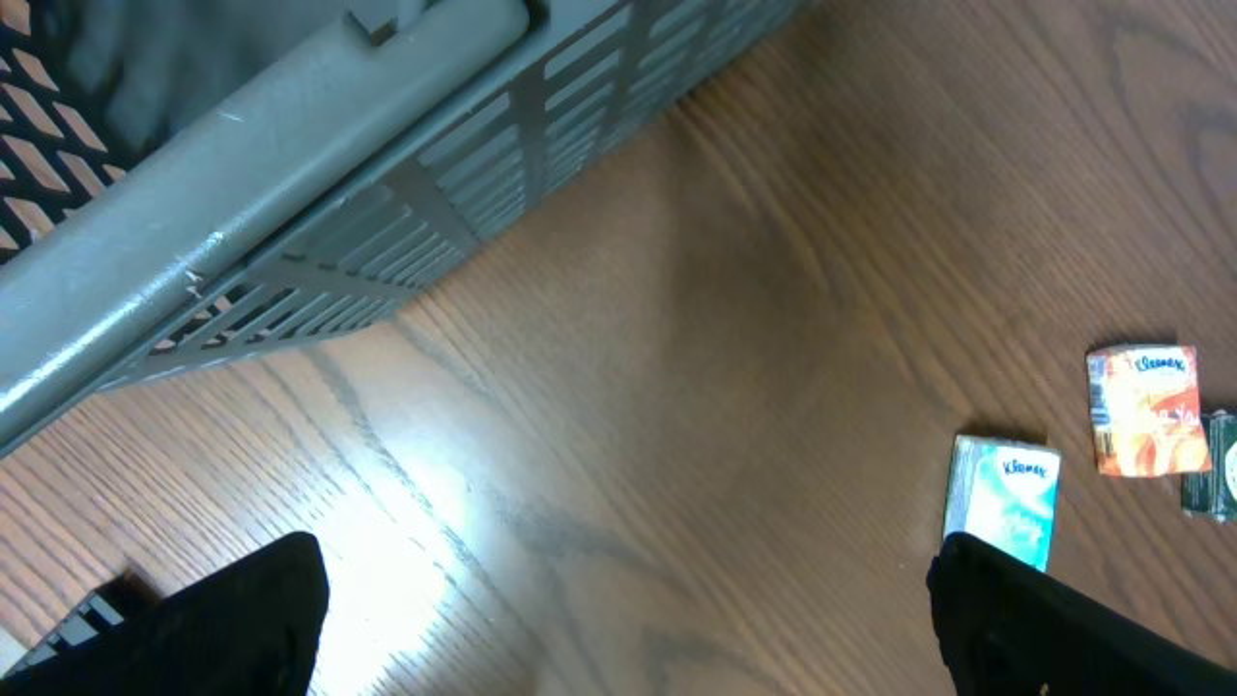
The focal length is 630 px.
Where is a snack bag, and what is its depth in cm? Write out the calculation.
Position in the image: (1145, 376)
Edges: (1141, 346), (1154, 475)
Apparent size = √((1154 - 1141)² + (475 - 346)²) = 130 px
Physical size ≈ 7.4 cm
Distance = focal length × physical size / apparent size = 630 × 7.4 / 130 = 35.9 cm
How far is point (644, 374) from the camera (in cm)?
35.6
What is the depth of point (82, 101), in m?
0.32
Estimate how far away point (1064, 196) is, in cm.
38.2
